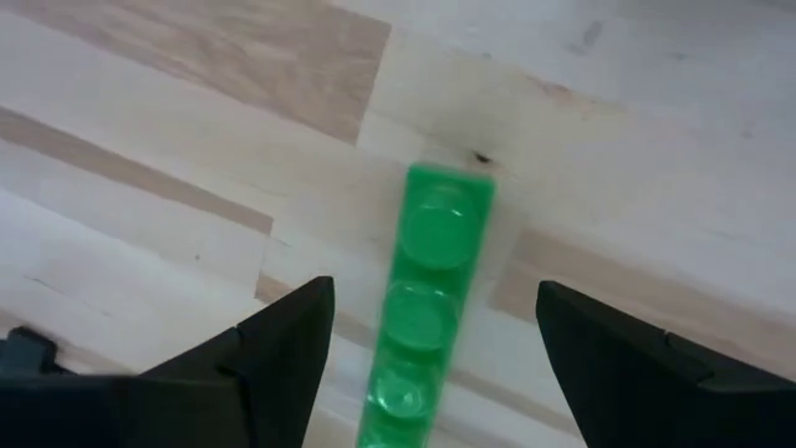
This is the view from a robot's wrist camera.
From the end effector fingertips to the long green brick at (429, 326) it is 3.4 cm.
